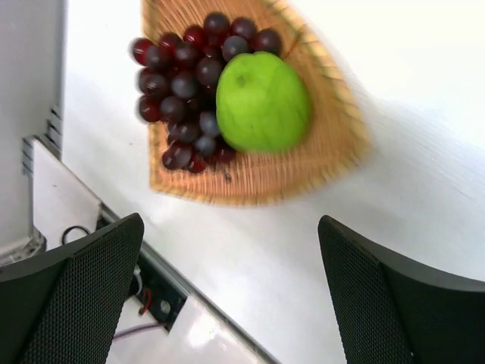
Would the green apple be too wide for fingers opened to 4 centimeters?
Yes.
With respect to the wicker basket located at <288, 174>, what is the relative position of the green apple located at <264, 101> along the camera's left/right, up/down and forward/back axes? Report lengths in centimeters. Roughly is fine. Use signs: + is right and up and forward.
-3, 4, -7
